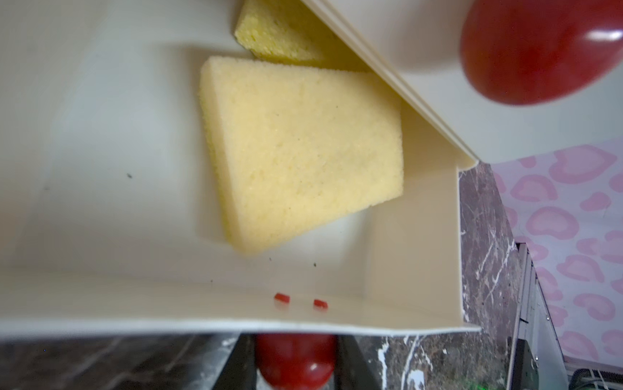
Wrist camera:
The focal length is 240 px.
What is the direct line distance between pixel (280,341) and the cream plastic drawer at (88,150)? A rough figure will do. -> 0.09 m.
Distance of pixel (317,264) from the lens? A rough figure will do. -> 0.15 m.
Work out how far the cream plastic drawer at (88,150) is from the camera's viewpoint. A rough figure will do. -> 0.08 m.
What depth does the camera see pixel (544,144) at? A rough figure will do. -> 0.12 m.
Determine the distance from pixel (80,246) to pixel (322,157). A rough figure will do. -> 0.10 m.
